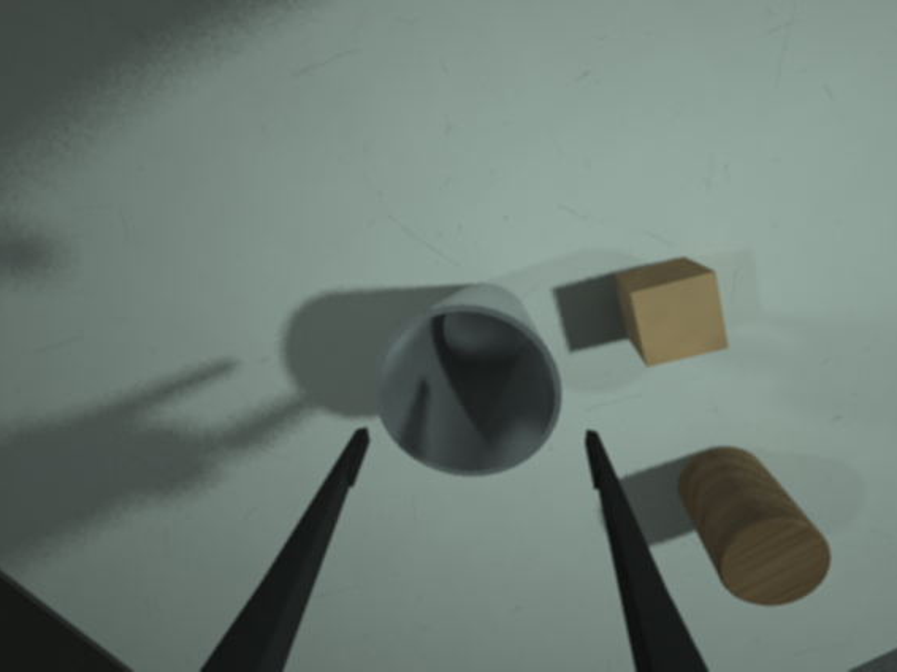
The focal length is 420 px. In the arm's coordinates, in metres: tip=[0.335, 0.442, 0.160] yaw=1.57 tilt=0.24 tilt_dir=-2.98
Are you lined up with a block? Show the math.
Block: pixel (672, 311)
Going straight down, the gripper lands at: (497, 322)
Gap right in the image ≈ 0.095 m
Gap up in the image ≈ 0.022 m
Image right, in the arm's axes = (cos(yaw), sin(yaw)) = (cos(1.57), sin(1.57)) = (0.001, 1.000)
Image up, in the arm's axes = (-sin(yaw), cos(yaw)) = (-1.000, 0.001)
Move = gap right × image right + gap up × image up = 0.095 × (0.001, 1.000) + 0.022 × (-1.000, 0.001) = (-0.022, 0.095) m
New position = tip + move = (0.335, 0.442) + (-0.022, 0.095) = (0.313, 0.537) m
Distance to move = √((-0.022)² + 0.095²) = 0.098 m
Lined up (within 0.02 m)? 0.098 ≥ 0.02, so no
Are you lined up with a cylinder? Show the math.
Cylinder: pixel (751, 528)
Going straight down, the gripper lands at: (497, 322)
Gap right in the image ≈ 0.142 m
Gap up in the image ≈ -0.094 m
Image right, in the arm's axes = (cos(yaw), sin(yaw)) = (cos(1.57), sin(1.57)) = (0.001, 1.000)
Image up, in the arm's axes = (-sin(yaw), cos(yaw)) = (-1.000, 0.001)
Move = gap right × image right + gap up × image up = 0.142 × (0.001, 1.000) + (-0.094) × (-1.000, 0.001) = (0.094, 0.142) m
New position = tip + move = (0.335, 0.442) + (0.094, 0.142) = (0.429, 0.584) m
Distance to move = √(0.094² + 0.142²) = 0.170 m
Lined up (within 0.02 m)? 0.170 ≥ 0.02, so no
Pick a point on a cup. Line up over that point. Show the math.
Cup: pixel (469, 384)
Going straight down, the gripper lands at: (497, 322)
Gap right in the image ≈ -0.016 m
Gap up in the image ≈ -0.034 m
Image right, in the arm's axes = (cos(yaw), sin(yaw)) = (cos(1.57), sin(1.57)) = (0.001, 1.000)
Image up, in the arm's axes = (-sin(yaw), cos(yaw)) = (-1.000, 0.001)
Move = gap right × image right + gap up × image up = -0.016 × (0.001, 1.000) + (-0.034) × (-1.000, 0.001) = (0.034, -0.016) m
New position = tip + move = (0.335, 0.442) + (0.034, -0.016) = (0.369, 0.426) m
Distance to move = √(0.034² + (-0.016)²) = 0.038 m
Lined up before the move (within 0.02 m)? 0.038 ≥ 0.02, so no
